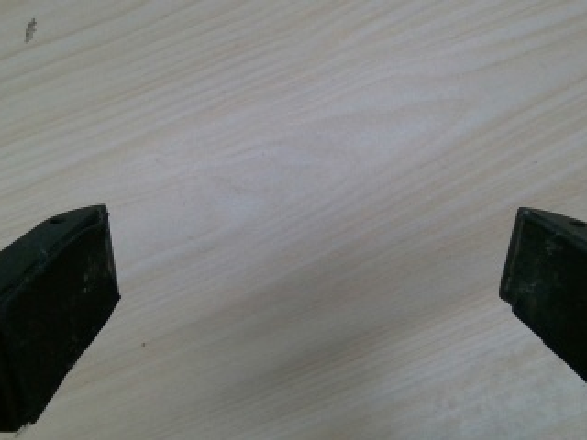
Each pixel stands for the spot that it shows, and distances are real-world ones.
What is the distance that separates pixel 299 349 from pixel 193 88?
138mm

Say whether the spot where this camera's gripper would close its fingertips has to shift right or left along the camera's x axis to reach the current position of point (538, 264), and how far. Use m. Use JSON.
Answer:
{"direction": "right", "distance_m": 0.047}

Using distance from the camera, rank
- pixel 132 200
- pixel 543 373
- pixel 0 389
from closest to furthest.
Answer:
pixel 0 389 < pixel 543 373 < pixel 132 200

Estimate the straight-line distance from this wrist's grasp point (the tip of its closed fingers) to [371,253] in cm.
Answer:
7.1

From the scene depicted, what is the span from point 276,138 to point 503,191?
10.6 centimetres

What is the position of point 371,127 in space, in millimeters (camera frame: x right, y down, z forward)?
(37, -44, 190)

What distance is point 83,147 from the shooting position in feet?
0.653

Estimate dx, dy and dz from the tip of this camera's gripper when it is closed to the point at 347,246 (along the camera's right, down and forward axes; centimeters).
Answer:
(1.8, 1.0, 6.5)

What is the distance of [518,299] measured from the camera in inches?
3.74

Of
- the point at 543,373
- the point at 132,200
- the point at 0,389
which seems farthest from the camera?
the point at 132,200

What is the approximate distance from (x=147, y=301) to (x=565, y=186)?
19.2 centimetres

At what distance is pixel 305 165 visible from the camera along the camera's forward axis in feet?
0.616

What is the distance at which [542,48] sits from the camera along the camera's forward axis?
19.4cm

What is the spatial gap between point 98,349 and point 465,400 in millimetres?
156

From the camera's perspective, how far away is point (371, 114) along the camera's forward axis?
192 mm

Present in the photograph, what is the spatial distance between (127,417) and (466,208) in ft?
0.565

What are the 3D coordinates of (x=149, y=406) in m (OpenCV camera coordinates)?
(-0.061, 0.079, 0.167)

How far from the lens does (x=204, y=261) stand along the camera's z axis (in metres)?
0.180

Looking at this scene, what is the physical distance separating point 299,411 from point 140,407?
0.068 metres

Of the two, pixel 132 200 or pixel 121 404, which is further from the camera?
pixel 132 200

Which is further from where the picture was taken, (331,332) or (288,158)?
(288,158)

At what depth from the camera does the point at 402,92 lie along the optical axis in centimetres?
19.4

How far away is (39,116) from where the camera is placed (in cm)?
20.6

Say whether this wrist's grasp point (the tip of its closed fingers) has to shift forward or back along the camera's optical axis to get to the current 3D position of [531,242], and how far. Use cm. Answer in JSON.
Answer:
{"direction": "back", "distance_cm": 2.3}

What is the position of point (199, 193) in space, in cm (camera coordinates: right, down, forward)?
(-4.5, -1.3, 18.8)

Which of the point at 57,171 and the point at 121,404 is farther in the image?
the point at 57,171

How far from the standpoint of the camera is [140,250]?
18.4cm
